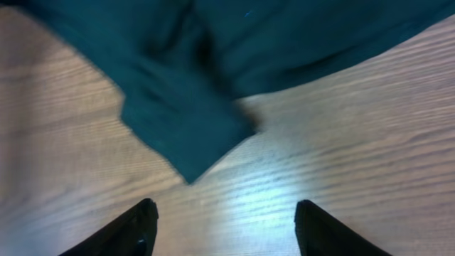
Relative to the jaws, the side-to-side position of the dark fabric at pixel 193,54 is 0.033 m left.
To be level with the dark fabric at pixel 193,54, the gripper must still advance 0.167 m.
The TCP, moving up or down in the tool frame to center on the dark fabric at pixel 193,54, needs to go 0.042 m up.
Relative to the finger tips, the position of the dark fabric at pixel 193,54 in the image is higher.
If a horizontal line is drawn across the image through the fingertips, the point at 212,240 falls below it.
